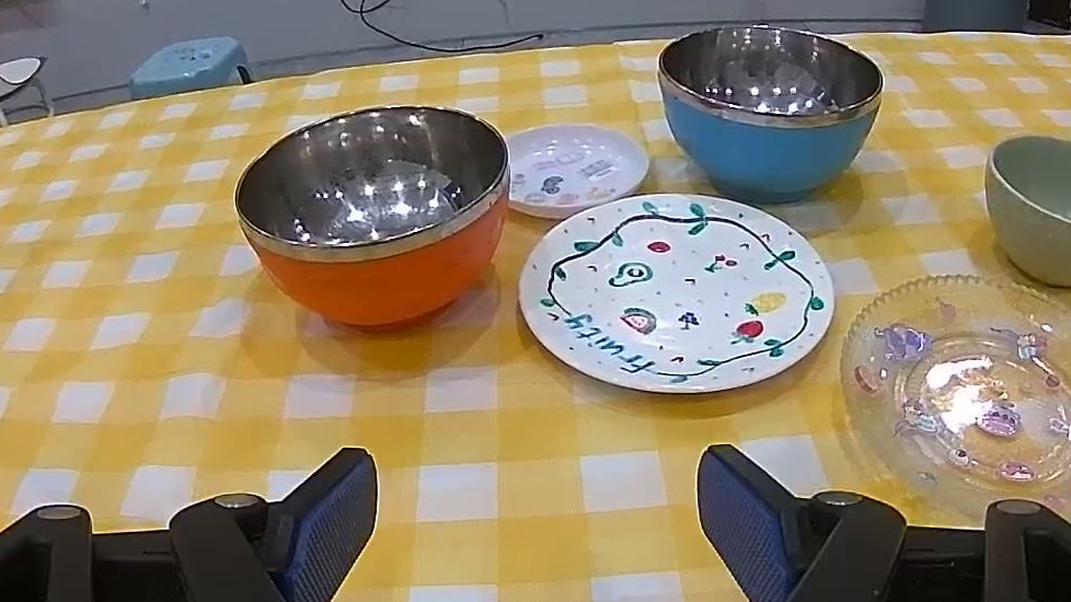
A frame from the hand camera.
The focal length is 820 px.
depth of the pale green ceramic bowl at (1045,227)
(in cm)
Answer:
Approximately 32.3 centimetres
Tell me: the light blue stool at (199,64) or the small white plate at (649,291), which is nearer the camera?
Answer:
The small white plate
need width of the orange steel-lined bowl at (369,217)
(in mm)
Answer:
Approximately 116 millimetres
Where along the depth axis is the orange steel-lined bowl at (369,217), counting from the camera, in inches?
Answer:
Approximately 14.9 inches
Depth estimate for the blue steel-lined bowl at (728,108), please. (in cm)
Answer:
Approximately 37.7 centimetres
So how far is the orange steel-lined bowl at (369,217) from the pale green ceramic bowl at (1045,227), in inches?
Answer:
Approximately 12.5 inches
